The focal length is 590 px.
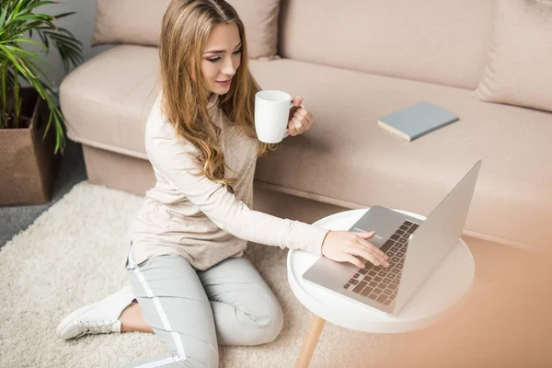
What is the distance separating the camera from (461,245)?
1.31 metres

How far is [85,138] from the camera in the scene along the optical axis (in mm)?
2047

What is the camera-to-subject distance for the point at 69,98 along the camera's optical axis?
200cm

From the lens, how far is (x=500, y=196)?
158 cm

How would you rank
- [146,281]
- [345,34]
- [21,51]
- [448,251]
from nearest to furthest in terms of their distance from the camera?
[448,251], [146,281], [21,51], [345,34]

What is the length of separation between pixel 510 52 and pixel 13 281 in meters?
1.68

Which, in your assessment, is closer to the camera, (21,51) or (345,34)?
(21,51)

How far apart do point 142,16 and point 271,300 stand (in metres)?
1.23

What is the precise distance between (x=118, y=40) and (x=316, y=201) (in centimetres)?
105

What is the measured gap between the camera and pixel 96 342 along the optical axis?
1.59m

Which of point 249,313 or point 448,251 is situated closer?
point 448,251

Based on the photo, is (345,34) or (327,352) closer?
(327,352)

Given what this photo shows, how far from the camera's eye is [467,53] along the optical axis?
1998mm

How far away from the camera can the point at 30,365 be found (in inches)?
60.0

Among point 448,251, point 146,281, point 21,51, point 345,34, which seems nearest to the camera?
point 448,251

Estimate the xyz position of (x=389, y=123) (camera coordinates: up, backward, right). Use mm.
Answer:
(182, -1784, 344)

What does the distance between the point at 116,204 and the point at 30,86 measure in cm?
71

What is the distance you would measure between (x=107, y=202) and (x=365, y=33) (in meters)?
1.11

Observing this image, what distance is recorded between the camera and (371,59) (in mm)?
2119

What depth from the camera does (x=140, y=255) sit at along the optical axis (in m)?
1.55

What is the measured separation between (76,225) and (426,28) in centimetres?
137

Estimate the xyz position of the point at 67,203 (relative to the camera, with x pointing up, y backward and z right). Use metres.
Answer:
(-0.07, -2.12, -0.75)

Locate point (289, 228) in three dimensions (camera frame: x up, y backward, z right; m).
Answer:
(-0.10, -1.32, 0.03)
